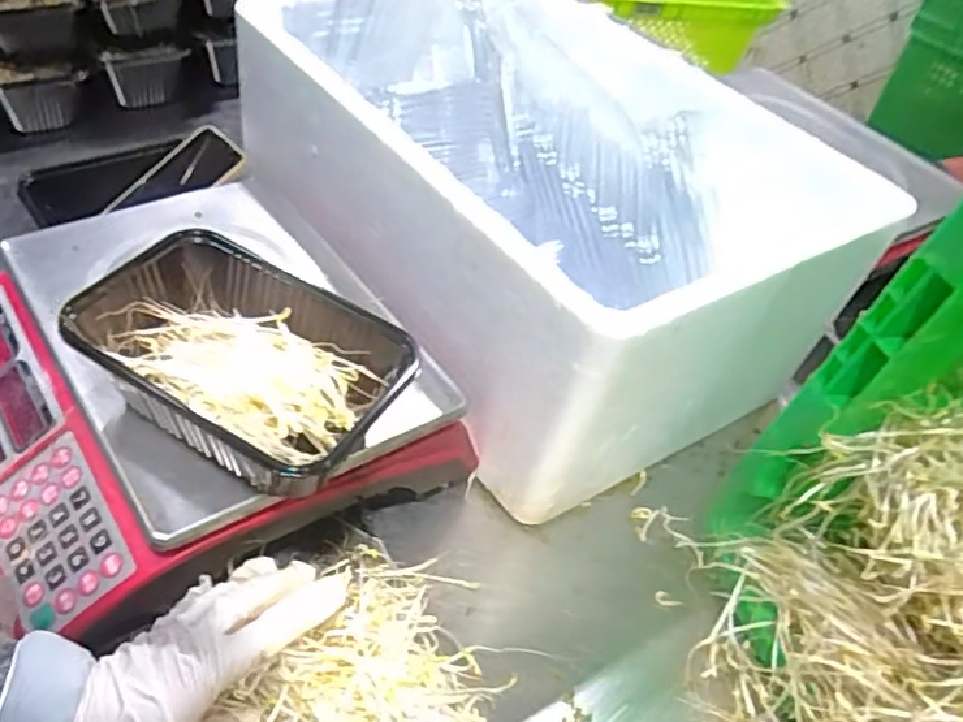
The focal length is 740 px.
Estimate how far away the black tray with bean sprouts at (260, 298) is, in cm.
43.9
